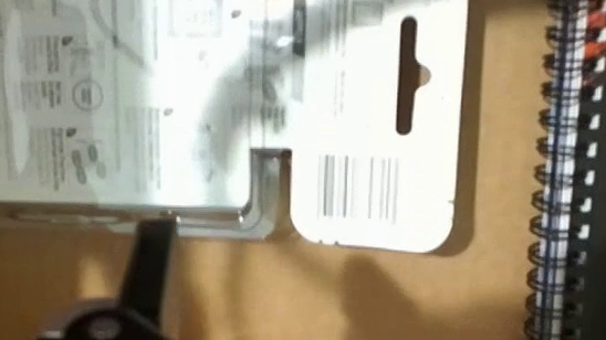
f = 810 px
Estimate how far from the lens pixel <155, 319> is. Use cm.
12.3
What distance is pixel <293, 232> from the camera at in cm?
26.3
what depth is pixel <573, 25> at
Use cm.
23.8
